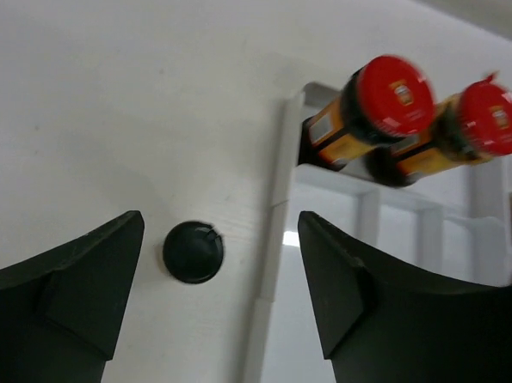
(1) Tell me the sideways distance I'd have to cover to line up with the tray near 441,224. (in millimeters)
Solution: Right by 234mm.
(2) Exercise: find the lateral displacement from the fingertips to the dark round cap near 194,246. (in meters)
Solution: Left by 0.019m.
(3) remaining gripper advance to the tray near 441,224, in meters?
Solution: ~0.111m.
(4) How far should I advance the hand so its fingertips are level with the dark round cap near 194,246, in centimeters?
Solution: ~2.3cm.
